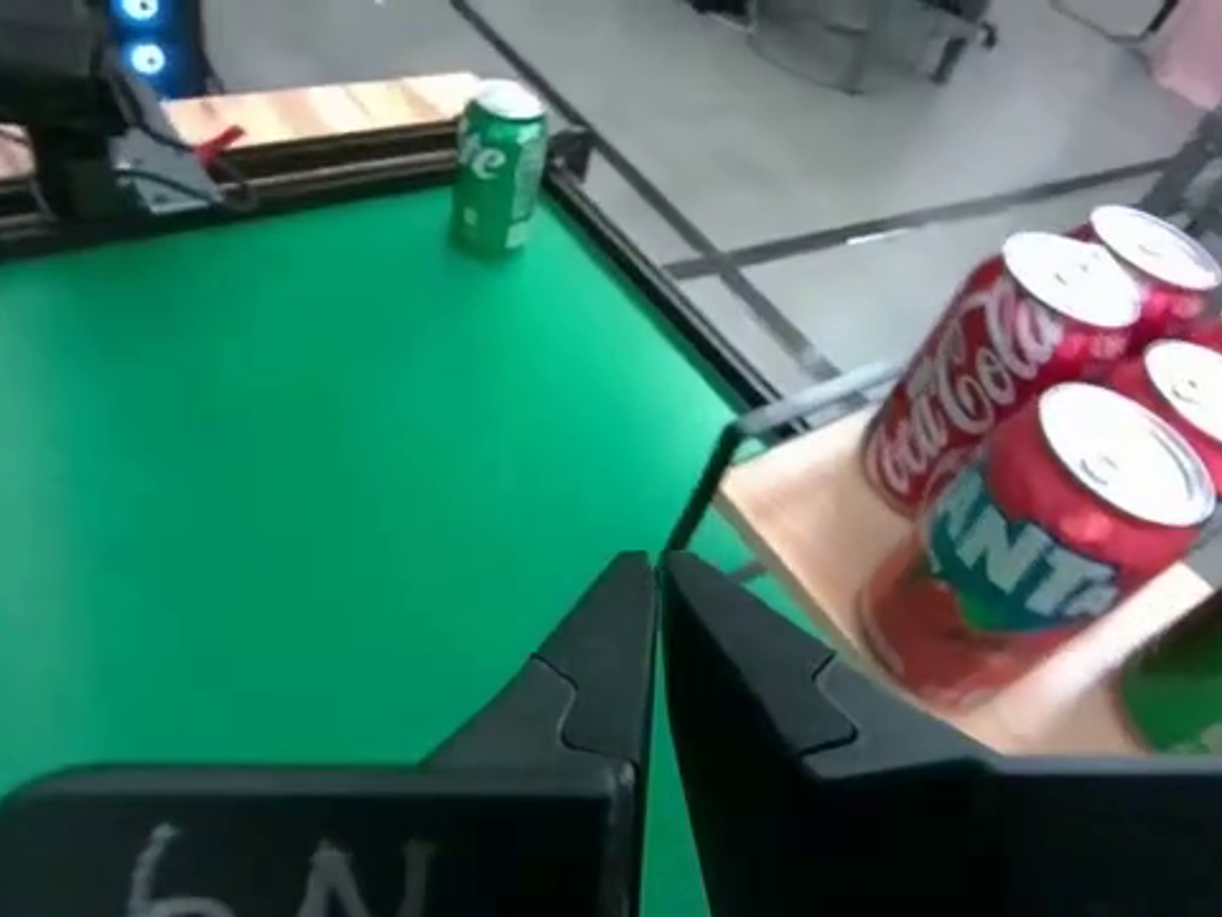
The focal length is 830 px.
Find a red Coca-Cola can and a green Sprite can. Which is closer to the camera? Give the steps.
Red Coca-Cola can: at (1032, 332), depth ≈ 30.1 cm
Green Sprite can: at (505, 115), depth ≈ 59.3 cm
Comparison: 30.1 < 59.3
Closer to the camera: red Coca-Cola can
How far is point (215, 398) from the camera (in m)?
0.525
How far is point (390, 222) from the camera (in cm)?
67.9
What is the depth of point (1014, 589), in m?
0.260
